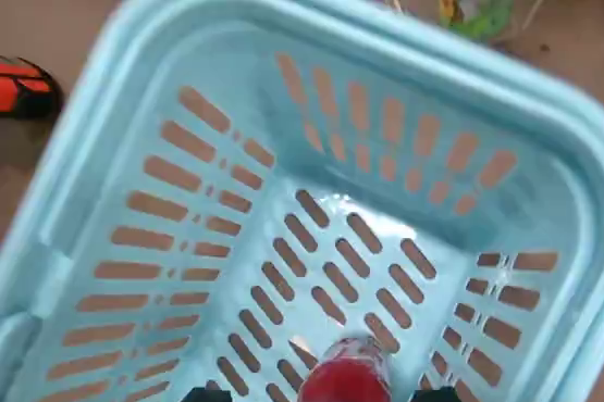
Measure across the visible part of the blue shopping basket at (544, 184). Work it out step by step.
Actual size ≈ 23.3 cm
Edge pixels: (39, 169), (596, 379)
Apparent size = √((596 − 39)² + (379 − 169)²) = 595 px
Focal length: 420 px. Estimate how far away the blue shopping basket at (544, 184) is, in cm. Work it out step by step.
Distance = focal length × actual size ÷ apparent size = 420 × 23.3 ÷ 595 = 16.4 cm
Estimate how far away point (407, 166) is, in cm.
25.9
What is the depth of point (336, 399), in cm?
19.6
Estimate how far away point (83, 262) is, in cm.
19.3
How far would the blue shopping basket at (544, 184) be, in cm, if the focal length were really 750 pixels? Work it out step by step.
Distance = focal length × actual size ÷ apparent size = 750 × 23.3 ÷ 595 = 29.4 cm
